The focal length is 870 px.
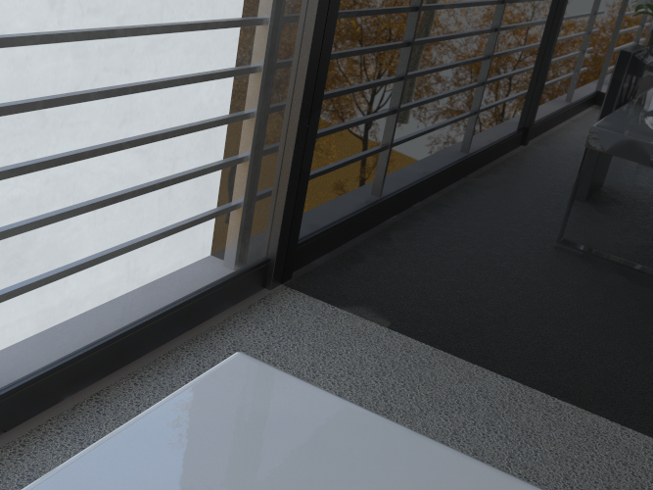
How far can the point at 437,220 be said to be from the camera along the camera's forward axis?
240 centimetres

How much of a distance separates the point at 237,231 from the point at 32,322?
9.20ft

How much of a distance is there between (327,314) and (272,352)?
310 millimetres

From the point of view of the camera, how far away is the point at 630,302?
2.19 meters

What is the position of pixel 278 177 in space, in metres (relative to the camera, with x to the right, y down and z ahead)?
(-0.34, -0.47, 6.13)

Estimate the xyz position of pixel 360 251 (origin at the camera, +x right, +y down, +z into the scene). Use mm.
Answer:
(101, 19, 2543)

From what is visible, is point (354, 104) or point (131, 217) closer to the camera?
point (354, 104)

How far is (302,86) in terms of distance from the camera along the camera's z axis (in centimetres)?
242

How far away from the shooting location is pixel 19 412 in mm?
1852

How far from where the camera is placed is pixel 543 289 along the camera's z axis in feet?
7.53

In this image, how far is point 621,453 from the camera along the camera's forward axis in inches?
85.1

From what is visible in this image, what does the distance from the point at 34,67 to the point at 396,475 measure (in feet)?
8.14

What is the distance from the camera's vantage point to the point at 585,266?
7.29ft

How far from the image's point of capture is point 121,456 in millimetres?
1047

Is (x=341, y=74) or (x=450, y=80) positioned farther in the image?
(x=341, y=74)

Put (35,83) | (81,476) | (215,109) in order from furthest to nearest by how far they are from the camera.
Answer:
(215,109)
(35,83)
(81,476)

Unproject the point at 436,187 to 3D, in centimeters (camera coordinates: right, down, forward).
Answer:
(30, -16, 237)

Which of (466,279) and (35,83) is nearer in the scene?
(466,279)

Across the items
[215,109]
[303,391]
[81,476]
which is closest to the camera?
[81,476]

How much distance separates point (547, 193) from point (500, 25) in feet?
1.44

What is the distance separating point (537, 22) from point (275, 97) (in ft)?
13.7

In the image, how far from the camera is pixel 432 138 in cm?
234

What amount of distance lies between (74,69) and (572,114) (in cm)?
192
